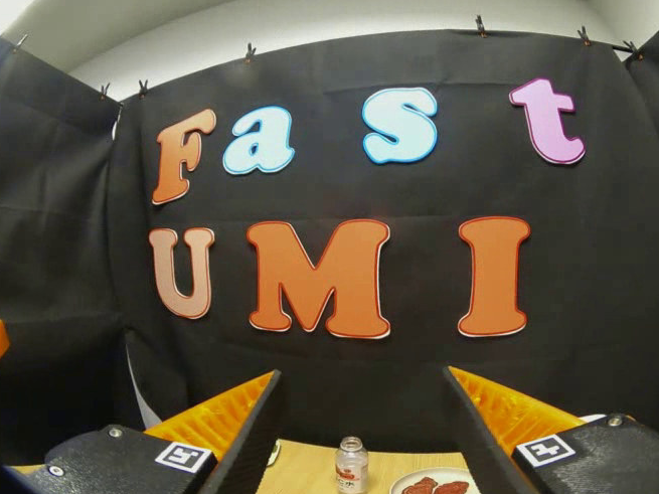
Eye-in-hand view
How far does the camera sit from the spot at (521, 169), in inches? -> Roughly 25.3in.
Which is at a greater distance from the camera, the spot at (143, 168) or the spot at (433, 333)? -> Farther: the spot at (143, 168)
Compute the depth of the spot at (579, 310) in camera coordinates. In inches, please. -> I'd say 22.9in.
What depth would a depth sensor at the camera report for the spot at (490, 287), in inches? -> Around 25.8in.
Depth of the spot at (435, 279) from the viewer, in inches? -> Roughly 27.3in.
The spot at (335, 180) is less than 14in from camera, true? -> nope
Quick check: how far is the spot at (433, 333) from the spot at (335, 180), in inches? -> 18.7in
